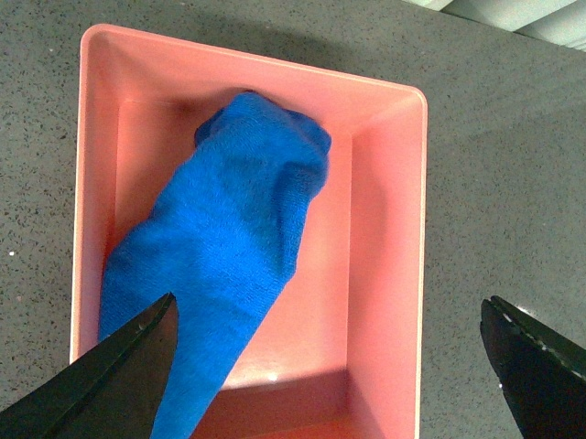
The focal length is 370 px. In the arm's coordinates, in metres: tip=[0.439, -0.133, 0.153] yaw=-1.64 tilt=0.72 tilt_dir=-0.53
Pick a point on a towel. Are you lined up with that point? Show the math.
Towel: at (230, 248)
Where the gripper would land if lowered straight down: (217, 278)
Gap right in the picture ≈ 0.007 m
Gap up in the picture ≈ 0.022 m
Picture right, in the arm's axes = (cos(yaw), sin(yaw)) = (cos(-1.64), sin(-1.64)) = (-0.069, -0.998)
Picture up, in the arm's axes = (-sin(yaw), cos(yaw)) = (0.998, -0.069)
Move = gap right × picture right + gap up × picture up = 0.007 × (-0.069, -0.998) + 0.022 × (0.998, -0.069) = (0.021, -0.009) m
New position = tip + move = (0.439, -0.133) + (0.021, -0.009) = (0.460, -0.142) m
Distance to move = √(0.021² + (-0.009)²) = 0.023 m
Lined up (within 0.02 m)? 0.023 ≥ 0.02, so no
